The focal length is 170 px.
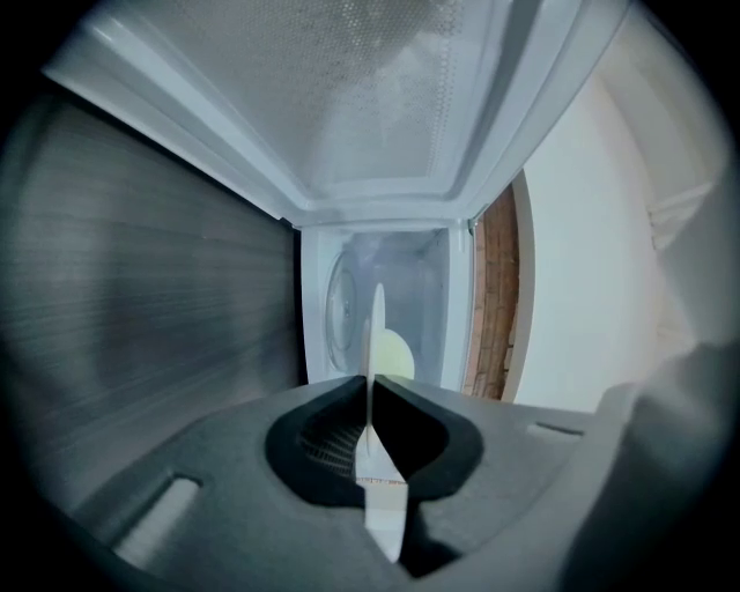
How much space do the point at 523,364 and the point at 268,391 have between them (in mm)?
837

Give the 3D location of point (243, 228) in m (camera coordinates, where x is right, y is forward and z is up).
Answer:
(-0.137, 0.157, 0.071)

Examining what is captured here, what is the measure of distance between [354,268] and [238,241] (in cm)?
29.5

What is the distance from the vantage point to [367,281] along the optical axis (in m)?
0.501

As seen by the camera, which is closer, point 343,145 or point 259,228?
point 343,145

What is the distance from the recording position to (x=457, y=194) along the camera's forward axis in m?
0.145

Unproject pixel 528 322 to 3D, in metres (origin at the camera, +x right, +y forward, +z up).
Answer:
(0.613, 0.534, -0.108)

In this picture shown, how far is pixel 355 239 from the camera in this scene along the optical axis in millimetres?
391

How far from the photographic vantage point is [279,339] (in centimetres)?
22.3

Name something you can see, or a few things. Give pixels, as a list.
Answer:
- plate (377,348)

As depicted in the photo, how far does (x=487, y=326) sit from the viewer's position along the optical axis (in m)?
0.674

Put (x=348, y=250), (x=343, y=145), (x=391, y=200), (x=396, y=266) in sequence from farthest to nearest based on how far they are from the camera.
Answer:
(x=396, y=266)
(x=348, y=250)
(x=391, y=200)
(x=343, y=145)

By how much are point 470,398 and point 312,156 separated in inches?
7.39

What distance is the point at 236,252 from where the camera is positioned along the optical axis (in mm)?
152

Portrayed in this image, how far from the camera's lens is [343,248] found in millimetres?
329

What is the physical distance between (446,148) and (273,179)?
0.477 ft

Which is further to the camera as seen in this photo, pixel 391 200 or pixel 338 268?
pixel 338 268

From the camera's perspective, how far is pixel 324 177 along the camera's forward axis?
0.460 ft
